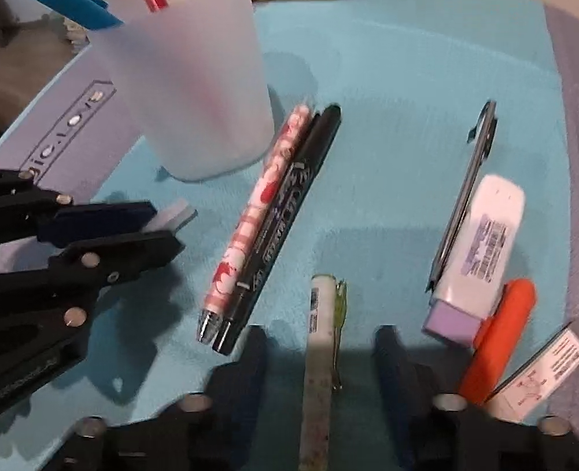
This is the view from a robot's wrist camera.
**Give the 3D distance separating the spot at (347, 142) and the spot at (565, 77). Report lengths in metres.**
approximately 0.195 m

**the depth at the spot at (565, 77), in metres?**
approximately 0.194 m

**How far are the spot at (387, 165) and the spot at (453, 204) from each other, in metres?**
approximately 0.038 m

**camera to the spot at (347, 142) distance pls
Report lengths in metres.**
approximately 0.180 m

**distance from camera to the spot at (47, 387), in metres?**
approximately 0.135 m

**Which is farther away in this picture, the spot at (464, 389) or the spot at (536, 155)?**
the spot at (536, 155)

